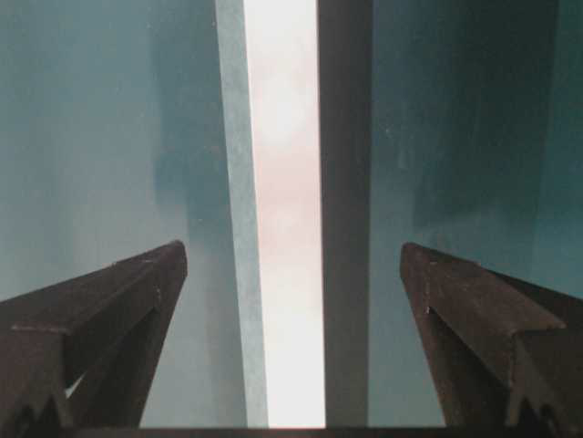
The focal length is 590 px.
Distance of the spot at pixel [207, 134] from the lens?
16.3 centimeters

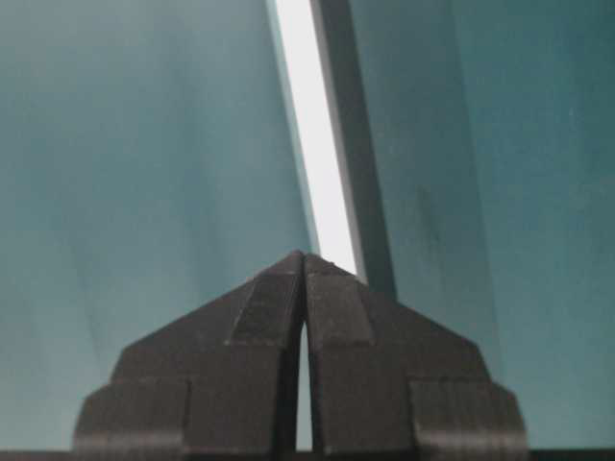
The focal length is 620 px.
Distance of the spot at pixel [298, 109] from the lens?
32.6 centimeters

